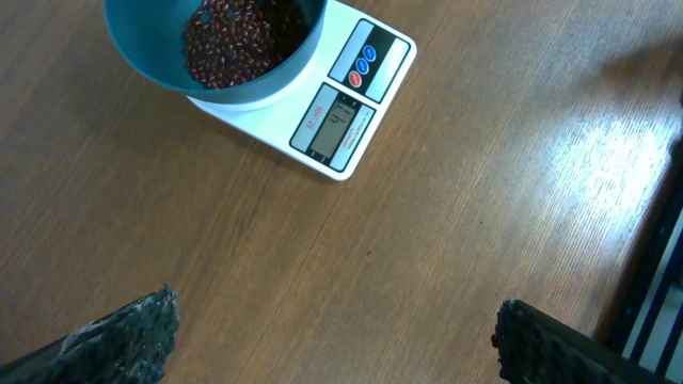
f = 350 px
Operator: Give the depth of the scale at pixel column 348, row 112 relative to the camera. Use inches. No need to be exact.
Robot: 13 inches.
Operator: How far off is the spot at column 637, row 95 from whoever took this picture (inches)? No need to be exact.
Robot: 13 inches.
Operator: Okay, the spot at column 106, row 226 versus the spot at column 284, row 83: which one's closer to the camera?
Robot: The spot at column 284, row 83.
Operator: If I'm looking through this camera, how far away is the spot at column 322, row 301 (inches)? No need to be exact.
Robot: 12 inches.
